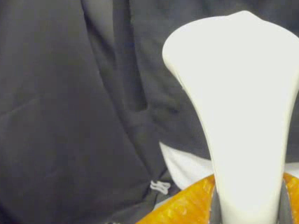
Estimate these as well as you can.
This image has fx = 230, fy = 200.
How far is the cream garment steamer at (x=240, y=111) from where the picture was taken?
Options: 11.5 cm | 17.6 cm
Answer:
11.5 cm
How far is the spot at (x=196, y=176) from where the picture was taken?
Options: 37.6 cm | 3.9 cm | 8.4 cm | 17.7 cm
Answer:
37.6 cm
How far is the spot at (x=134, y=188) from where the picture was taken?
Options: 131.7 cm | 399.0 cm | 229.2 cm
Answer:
131.7 cm
